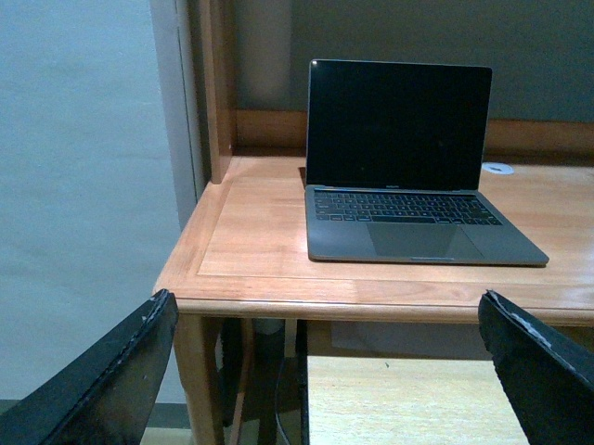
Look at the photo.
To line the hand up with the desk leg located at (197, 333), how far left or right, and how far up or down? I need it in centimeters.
12.3 cm left and 24.9 cm down
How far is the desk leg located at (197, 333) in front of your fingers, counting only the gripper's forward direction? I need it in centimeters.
23.1 cm
